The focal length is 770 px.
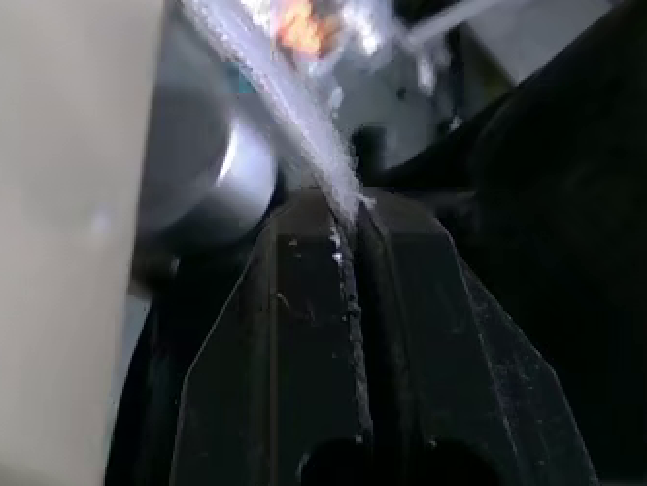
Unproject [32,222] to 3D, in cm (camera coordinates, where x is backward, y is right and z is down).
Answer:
(-14.6, -5.7, -0.4)

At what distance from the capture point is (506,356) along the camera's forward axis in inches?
2.78

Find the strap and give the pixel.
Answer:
(257, 59)

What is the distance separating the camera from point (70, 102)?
164 mm

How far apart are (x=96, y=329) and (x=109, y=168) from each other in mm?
38

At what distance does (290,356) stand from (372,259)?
0.70 inches

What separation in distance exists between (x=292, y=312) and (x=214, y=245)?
0.27 meters

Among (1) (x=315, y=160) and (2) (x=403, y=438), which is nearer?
(2) (x=403, y=438)

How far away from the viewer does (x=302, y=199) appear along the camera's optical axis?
3.60 inches

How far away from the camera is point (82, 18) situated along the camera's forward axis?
0.17m

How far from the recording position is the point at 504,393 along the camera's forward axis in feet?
0.22

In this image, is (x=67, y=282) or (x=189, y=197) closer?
(x=67, y=282)

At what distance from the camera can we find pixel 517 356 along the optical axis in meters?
0.07

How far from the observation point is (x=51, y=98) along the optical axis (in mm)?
160

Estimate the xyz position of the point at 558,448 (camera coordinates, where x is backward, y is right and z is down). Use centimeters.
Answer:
(-6.4, 1.9, 1.6)

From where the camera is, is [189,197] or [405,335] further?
[189,197]

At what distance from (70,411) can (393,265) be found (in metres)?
0.09

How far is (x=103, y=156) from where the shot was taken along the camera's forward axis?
0.550 feet
